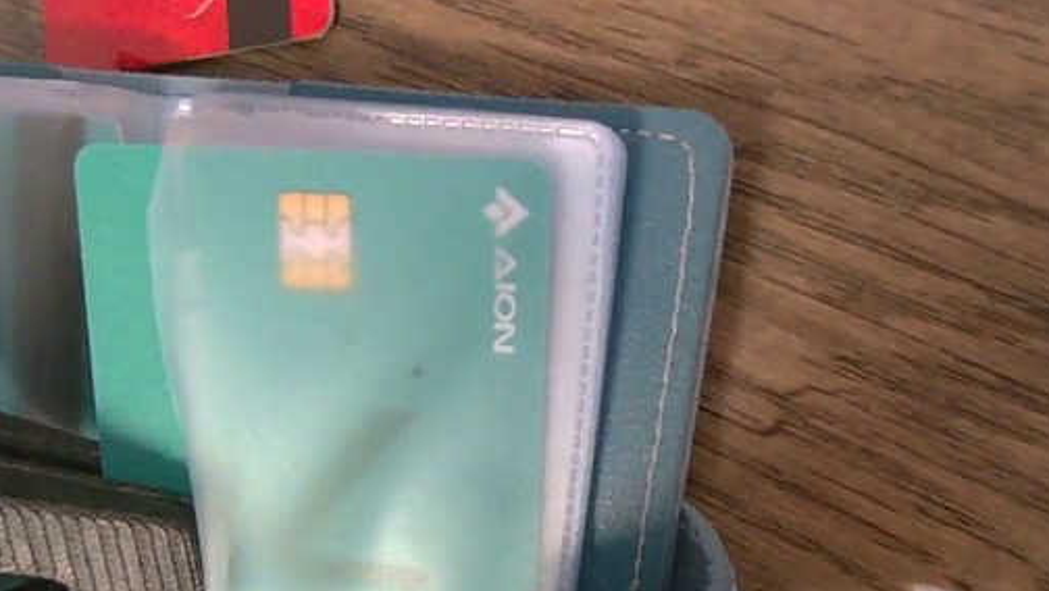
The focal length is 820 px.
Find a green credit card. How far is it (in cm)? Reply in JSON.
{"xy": [334, 311], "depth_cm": 9.3}
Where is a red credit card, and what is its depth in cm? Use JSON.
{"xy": [111, 19], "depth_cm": 12.2}
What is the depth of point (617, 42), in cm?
9.7
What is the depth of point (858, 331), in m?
0.090
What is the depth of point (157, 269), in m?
0.095
